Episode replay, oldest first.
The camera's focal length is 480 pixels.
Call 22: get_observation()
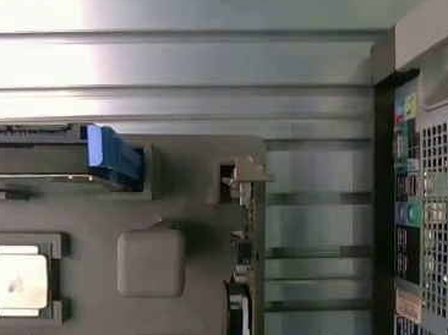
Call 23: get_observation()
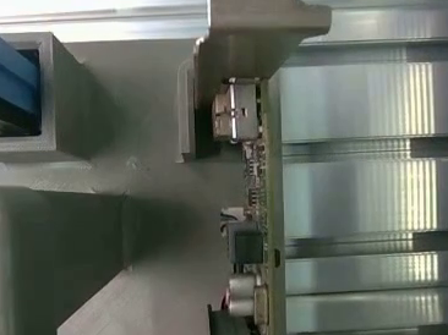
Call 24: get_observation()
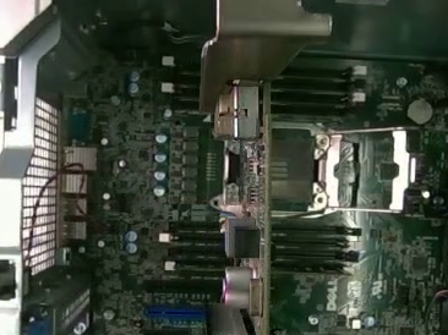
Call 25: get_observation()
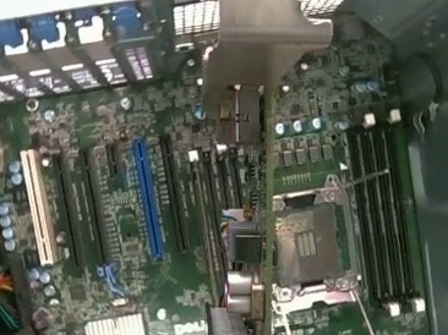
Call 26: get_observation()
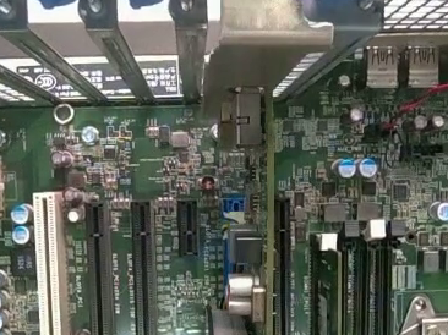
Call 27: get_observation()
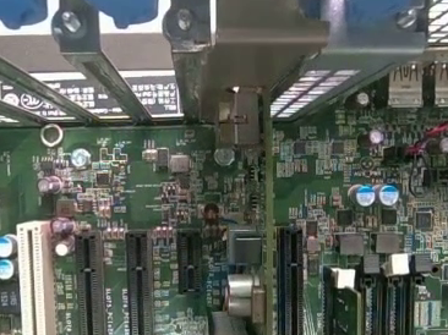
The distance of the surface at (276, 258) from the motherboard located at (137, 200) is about 6 centimeters.
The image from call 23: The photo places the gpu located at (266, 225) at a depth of 12 centimeters.
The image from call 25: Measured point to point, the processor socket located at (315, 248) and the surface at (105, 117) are 19 centimeters apart.
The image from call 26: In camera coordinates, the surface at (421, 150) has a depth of 21 centimeters.
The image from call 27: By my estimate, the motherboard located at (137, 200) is 20 centimeters from the camera.
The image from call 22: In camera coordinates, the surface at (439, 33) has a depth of 25 centimeters.
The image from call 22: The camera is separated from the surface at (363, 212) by 36 centimeters.
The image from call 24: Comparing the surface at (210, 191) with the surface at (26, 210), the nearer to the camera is the surface at (26, 210).
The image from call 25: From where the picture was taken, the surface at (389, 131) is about 38 centimeters away.
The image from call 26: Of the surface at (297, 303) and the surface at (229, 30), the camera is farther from the surface at (297, 303).
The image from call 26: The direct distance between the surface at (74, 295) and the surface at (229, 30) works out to 15 centimeters.
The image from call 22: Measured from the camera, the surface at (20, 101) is 35 centimeters away.
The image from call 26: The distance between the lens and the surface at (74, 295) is 21 centimeters.
